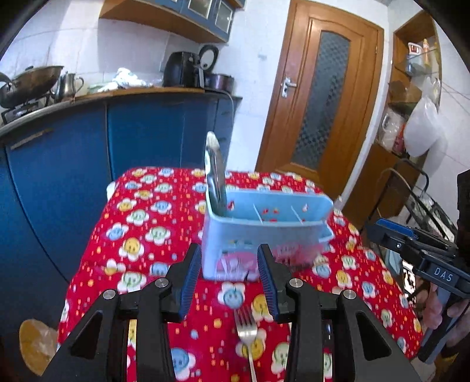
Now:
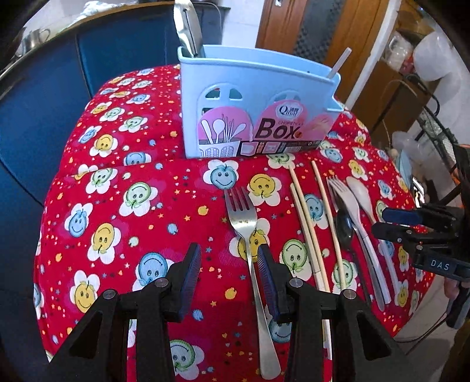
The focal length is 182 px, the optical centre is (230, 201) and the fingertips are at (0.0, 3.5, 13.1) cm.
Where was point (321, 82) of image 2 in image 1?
[315, 226]
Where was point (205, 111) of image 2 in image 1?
[224, 253]
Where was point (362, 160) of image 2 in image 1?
[349, 268]
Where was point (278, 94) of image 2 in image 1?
[280, 241]
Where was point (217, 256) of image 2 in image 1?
[227, 354]
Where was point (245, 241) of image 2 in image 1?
[247, 345]
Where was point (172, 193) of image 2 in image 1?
[194, 309]
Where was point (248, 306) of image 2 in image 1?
out of view
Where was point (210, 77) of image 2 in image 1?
[231, 233]
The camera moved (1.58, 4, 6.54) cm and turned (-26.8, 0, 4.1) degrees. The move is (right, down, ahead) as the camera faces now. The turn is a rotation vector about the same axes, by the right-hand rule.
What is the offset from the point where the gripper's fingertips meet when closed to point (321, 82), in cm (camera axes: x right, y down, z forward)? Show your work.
Same point in image 1: (315, 226)
Lens distortion: too large to triangulate
Depth by eye ≈ 12.7 cm
Right of the camera ≈ 8.5 cm
Down from the camera ≈ -11.1 cm
From the fingertips = (right, down, depth) − fingertips = (8.5, -11.1, 12.7) − (0.0, 3.5, 13.1) = (8.5, -14.6, -0.4) cm
Between the fingers? no
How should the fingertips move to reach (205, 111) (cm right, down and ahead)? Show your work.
Same point in image 1: (224, 253)
Lens distortion: too large to triangulate
Depth by eye ≈ 14.2 cm
Right of the camera ≈ -2.2 cm
Down from the camera ≈ -7.7 cm
From the fingertips = (right, down, depth) − fingertips = (-2.2, -7.7, 14.2) − (0.0, 3.5, 13.1) = (-2.2, -11.2, 1.1) cm
Between the fingers? no
